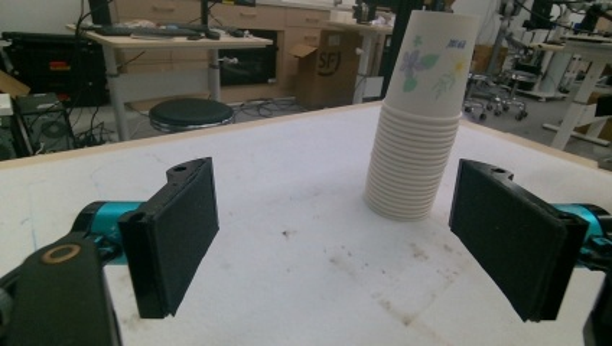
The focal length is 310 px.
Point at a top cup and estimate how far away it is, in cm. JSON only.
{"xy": [426, 90], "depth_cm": 25.3}
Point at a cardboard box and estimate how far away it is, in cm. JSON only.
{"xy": [328, 65], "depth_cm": 262.7}
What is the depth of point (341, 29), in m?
2.52
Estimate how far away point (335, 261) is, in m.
0.25
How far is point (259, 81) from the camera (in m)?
2.86
